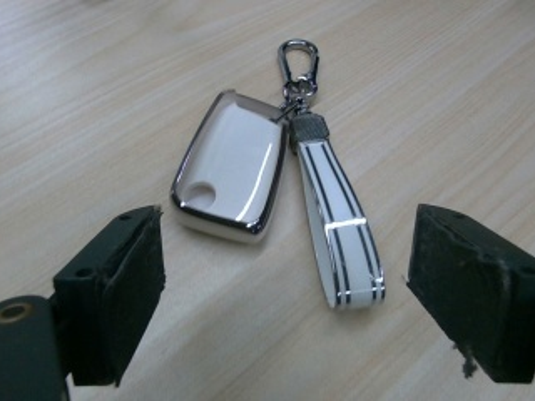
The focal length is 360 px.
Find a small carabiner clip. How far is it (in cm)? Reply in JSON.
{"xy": [301, 87], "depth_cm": 18.3}
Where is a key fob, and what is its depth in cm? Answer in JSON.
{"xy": [226, 182], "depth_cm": 14.6}
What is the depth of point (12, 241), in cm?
14.5
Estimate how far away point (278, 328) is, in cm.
13.2
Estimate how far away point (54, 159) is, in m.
0.164
